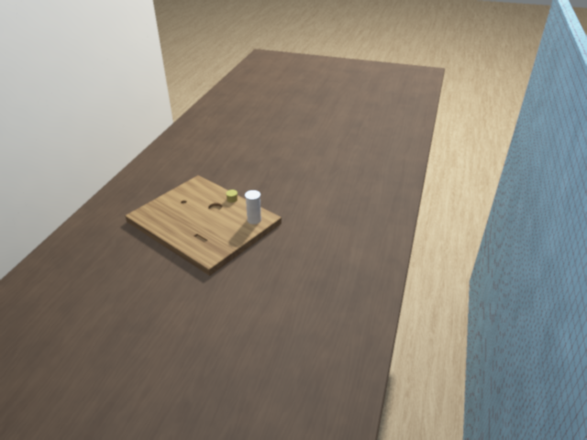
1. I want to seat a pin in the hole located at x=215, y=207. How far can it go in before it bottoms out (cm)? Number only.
0.6
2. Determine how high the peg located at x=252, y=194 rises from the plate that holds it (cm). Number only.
4.6
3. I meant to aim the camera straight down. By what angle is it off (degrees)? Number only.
52
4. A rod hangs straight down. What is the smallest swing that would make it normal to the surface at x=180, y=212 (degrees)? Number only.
0
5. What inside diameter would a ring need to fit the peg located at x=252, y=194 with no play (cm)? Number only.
2.1
